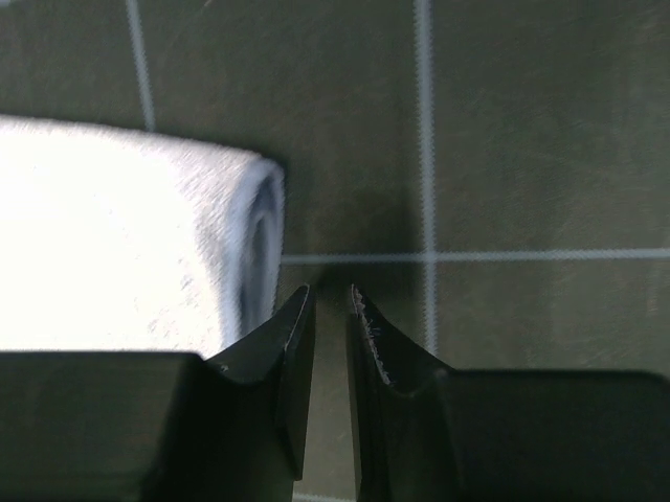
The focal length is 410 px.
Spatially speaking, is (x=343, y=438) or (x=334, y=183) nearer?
(x=334, y=183)

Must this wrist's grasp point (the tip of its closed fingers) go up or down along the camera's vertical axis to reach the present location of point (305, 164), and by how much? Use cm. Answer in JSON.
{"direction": "up", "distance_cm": 4.9}

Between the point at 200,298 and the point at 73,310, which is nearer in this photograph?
the point at 200,298

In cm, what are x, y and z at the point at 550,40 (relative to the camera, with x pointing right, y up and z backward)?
(6.4, 6.3, -12.2)

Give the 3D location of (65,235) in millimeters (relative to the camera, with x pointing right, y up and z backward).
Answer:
(-102, 5, -152)

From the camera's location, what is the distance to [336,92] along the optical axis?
0.457 feet

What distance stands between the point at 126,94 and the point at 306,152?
76 mm

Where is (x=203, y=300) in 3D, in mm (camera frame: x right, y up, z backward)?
(-45, -17, -139)

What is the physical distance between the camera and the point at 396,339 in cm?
9.7

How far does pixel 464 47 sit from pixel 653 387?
12.1cm

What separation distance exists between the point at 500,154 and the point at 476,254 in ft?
0.111

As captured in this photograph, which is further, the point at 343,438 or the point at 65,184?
the point at 343,438

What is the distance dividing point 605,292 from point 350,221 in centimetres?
8.8

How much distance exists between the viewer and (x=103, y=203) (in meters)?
0.144

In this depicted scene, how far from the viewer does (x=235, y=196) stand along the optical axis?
0.129 m

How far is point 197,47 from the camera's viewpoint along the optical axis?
147 millimetres

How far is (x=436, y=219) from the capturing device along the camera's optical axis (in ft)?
0.462

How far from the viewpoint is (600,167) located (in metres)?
0.126

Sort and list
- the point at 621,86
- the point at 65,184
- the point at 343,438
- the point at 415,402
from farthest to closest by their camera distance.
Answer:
1. the point at 343,438
2. the point at 65,184
3. the point at 621,86
4. the point at 415,402

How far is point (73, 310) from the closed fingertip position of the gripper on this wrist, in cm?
10.2

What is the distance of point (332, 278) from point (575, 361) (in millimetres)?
89

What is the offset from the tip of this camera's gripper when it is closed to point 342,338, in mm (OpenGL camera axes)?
(5, -16, -9)

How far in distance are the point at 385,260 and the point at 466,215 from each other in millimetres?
32

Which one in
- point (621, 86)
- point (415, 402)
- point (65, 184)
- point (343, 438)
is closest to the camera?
point (415, 402)

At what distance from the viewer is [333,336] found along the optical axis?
6.27 inches

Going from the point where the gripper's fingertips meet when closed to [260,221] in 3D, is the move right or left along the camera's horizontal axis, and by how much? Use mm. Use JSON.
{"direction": "left", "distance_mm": 23}

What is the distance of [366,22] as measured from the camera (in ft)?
0.434
